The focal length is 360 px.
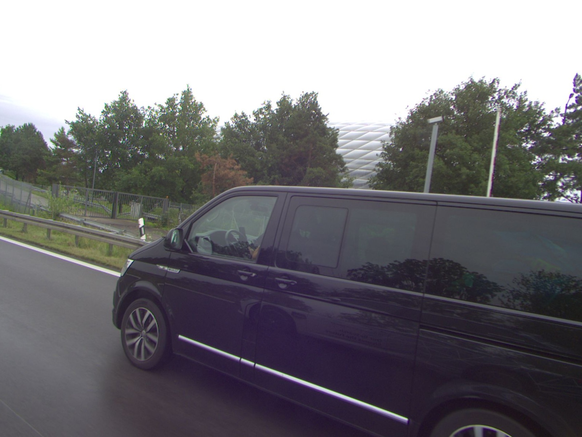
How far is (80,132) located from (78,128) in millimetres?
762

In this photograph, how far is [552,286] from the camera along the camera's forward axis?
2001mm

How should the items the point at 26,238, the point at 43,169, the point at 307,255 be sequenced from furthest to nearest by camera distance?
the point at 43,169 → the point at 26,238 → the point at 307,255

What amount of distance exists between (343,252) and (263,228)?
2.50 feet

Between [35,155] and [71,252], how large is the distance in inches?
2400

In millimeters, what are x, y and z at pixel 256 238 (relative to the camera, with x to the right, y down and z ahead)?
(-304, 172, 3112)

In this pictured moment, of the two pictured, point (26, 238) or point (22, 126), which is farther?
point (22, 126)

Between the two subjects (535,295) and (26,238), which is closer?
(535,295)

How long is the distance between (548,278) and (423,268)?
63cm

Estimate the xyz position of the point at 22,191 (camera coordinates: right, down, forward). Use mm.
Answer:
(-16650, -1640, 21852)

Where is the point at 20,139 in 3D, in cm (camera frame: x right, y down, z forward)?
(-4531, -1267, 5924)

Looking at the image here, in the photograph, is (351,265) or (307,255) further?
(307,255)

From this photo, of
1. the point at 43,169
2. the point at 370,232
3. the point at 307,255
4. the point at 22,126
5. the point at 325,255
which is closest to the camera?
the point at 370,232

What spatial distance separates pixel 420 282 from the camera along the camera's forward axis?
234 cm

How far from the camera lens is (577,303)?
6.34ft

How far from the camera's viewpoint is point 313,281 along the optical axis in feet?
8.69

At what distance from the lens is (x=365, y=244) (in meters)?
2.59

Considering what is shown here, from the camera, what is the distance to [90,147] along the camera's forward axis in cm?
3962

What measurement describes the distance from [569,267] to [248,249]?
7.11 feet

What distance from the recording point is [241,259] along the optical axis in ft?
9.58

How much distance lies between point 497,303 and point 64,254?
11.9m

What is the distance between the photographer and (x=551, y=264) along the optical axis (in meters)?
2.01

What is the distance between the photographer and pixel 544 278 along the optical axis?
6.62 ft
